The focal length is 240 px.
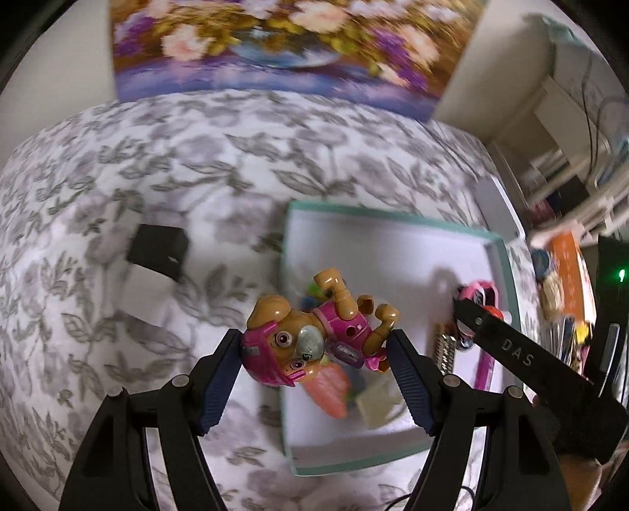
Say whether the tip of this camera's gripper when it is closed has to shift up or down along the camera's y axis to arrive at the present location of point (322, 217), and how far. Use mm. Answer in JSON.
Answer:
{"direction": "up", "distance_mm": 85}

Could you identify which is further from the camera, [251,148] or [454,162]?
[454,162]

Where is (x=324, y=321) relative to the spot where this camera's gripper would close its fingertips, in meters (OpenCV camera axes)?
(0.005, -0.011, -0.019)

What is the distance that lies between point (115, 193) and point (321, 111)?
0.303m

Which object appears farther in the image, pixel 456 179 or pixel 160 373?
pixel 456 179

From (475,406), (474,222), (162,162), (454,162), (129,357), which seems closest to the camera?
(475,406)

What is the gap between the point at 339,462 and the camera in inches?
6.09

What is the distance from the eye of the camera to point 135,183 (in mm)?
211

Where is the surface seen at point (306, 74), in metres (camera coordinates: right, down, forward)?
(-0.011, -0.305, 0.287)

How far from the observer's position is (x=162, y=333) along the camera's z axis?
0.572ft

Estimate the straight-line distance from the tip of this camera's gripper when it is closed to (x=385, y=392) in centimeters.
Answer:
8.4

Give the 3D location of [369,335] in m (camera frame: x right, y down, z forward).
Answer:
(0.027, 0.031, 0.112)

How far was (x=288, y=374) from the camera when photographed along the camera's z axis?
0.321 feet

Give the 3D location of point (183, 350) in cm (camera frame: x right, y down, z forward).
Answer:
(-10.9, 6.7, 17.5)

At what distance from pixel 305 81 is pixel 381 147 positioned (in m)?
0.167

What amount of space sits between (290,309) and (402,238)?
0.606 feet

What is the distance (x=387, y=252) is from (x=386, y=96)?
29.0 centimetres

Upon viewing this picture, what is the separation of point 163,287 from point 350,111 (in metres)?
0.353

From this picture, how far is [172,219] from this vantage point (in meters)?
0.208

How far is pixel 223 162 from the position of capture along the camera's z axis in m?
0.241

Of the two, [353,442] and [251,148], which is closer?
[353,442]

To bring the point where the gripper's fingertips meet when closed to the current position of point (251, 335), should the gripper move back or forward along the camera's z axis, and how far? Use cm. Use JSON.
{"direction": "back", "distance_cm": 2.9}

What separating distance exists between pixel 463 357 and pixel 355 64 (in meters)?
0.430

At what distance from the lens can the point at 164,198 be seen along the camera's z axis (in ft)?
0.693

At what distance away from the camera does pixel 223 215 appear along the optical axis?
219 millimetres

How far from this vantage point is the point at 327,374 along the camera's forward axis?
0.557 feet

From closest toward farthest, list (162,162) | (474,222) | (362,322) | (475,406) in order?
(475,406) < (362,322) < (162,162) < (474,222)
